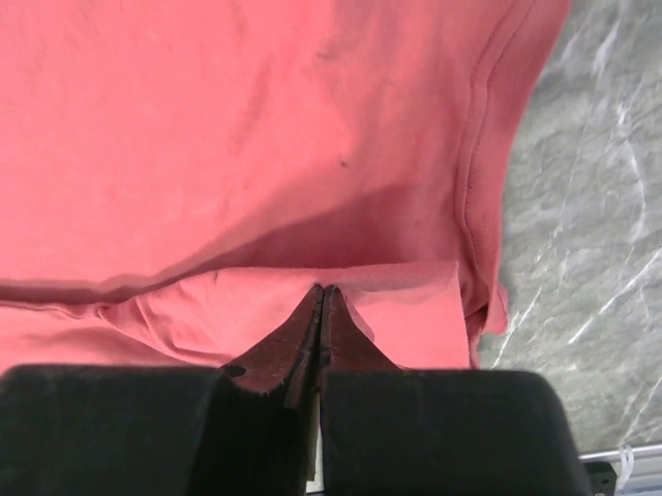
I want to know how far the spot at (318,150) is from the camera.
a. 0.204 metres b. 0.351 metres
a
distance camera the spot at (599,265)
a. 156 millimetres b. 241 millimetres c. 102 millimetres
b
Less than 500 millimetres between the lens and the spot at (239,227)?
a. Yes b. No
a
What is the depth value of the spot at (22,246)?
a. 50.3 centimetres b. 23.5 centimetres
b
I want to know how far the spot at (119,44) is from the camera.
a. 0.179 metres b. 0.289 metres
a
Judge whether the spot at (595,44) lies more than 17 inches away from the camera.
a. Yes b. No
b
